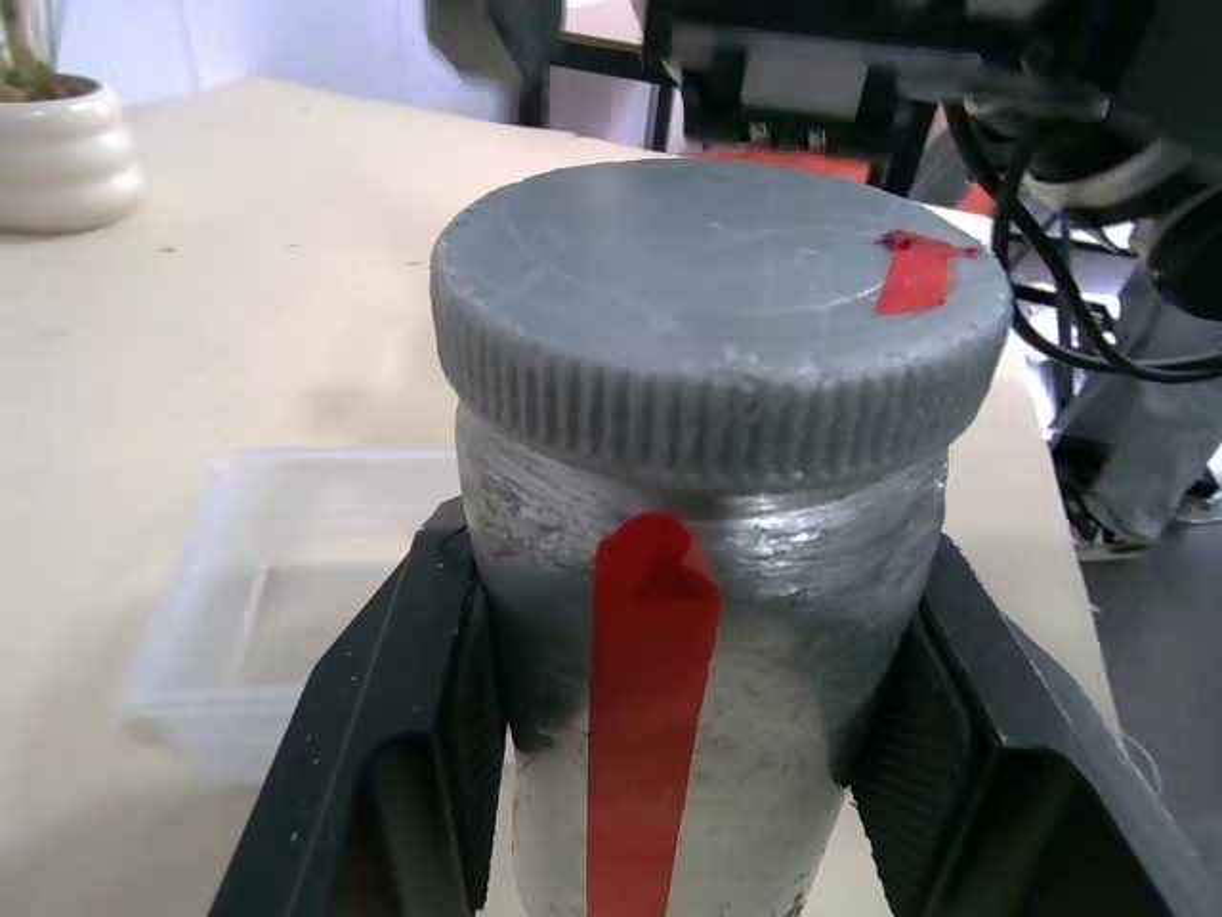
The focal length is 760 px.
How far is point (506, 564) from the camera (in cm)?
6.6
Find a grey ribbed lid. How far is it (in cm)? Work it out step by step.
Pixel: (669, 323)
Endpoints: (433, 309), (1001, 341)
Size in the image = sqrt((1001 - 433)**2 + (341 - 309)**2) = 569 px
Actual size ~ 4.4 cm
Depth = focal length * actual size / size in the image = 760 * 4.4 / 569 = 5.9 cm
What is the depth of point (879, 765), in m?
0.07
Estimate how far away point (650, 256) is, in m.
0.06
